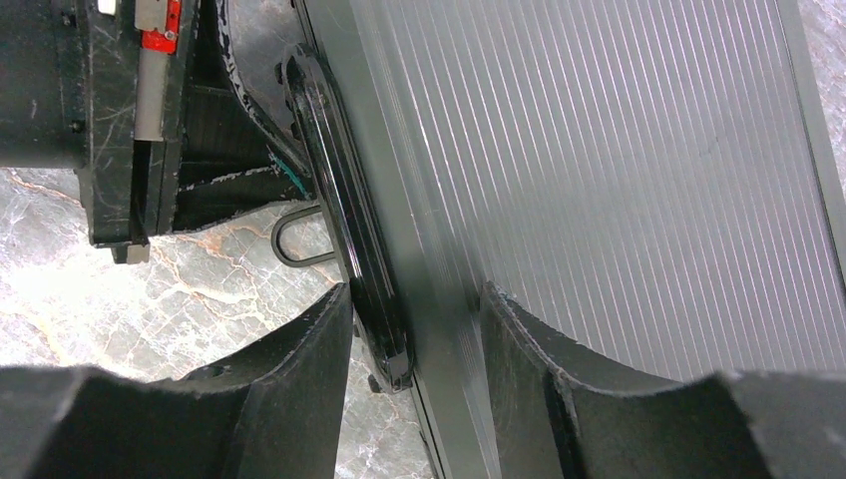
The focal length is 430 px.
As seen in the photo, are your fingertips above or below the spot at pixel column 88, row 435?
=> The fingertips appear above the spot at pixel column 88, row 435 in the photo.
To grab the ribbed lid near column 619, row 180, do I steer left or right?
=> Right, I think.
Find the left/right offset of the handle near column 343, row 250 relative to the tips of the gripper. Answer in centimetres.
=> Around 2.5 centimetres to the left.
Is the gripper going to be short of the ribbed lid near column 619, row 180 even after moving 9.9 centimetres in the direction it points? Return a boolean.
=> False
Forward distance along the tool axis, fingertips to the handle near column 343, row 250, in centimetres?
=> Approximately 1.0 centimetres.
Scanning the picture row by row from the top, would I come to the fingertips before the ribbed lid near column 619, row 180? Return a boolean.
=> False.
